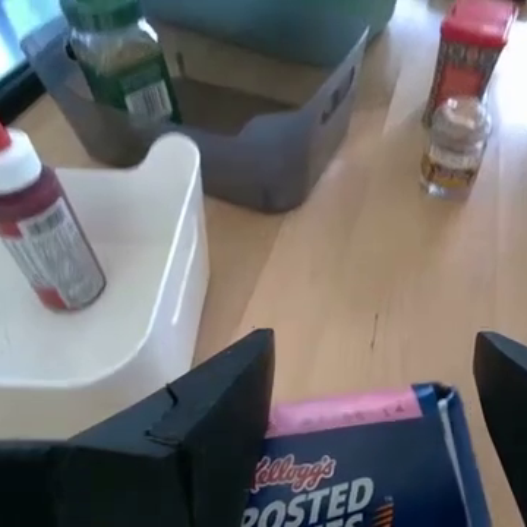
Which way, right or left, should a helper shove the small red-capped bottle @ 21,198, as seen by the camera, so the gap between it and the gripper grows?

left

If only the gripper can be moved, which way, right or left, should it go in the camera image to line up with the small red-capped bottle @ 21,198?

left

